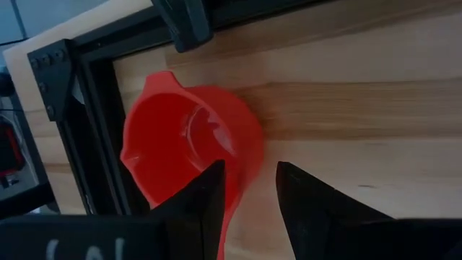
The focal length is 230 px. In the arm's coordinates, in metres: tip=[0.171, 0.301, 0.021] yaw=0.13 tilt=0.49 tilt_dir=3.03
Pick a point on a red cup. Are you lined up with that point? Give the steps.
Red cup: pixel (193, 127)
Spot straight below the gripper: (276, 152)
Offset right in the picture ~ -0.054 m
Offset up in the picture ~ 0.012 m
Picture right, in the arm's axes = (cos(yaw), sin(yaw)) = (cos(0.13), sin(0.13)) = (0.992, 0.130)
Picture up, in the arm's axes = (-sin(yaw), cos(yaw)) = (-0.130, 0.992)
Move = offset right * picture right + offset up * picture up = -0.054 * (0.992, 0.130) + 0.012 * (-0.130, 0.992) = (-0.055, 0.005) m
New position = tip + move = (0.171, 0.301) + (-0.055, 0.005) = (0.116, 0.306) m
Length of the move = sqrt((-0.055)**2 + 0.005**2) = 0.055 m
Lined up (within 0.02 m)? 0.055 >= 0.02, so no
